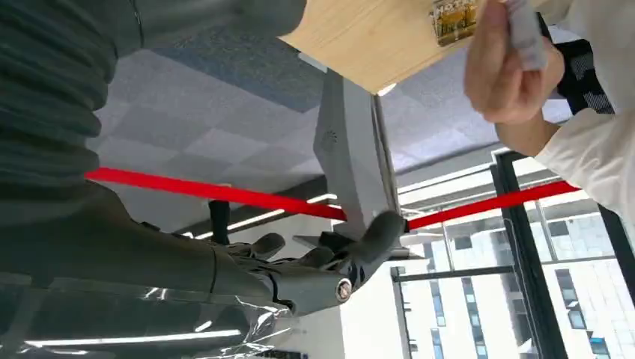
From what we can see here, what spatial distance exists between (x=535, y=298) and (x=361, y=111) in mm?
2195

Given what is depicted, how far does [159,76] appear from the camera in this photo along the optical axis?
5.402 feet

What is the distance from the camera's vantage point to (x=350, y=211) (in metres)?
1.23

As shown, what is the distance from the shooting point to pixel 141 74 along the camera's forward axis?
1.62 m

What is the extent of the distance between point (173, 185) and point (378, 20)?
2.292 feet

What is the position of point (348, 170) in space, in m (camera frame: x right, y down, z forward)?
(0.119, -0.046, 1.263)

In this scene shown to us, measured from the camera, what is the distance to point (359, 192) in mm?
1234

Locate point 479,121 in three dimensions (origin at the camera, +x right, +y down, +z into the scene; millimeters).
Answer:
(1223, -458, 2440)

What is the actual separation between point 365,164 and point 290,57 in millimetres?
690

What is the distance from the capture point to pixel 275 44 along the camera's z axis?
4.909 feet

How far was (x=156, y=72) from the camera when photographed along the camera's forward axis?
1.61 meters

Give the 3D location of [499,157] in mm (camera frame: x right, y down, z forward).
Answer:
(1677, -227, 2982)

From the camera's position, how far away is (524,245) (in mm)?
2635

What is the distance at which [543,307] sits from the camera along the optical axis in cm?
243.6

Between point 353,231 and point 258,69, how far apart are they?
3.222ft

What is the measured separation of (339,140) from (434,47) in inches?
32.29

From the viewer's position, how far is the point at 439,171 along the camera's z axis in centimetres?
325.0
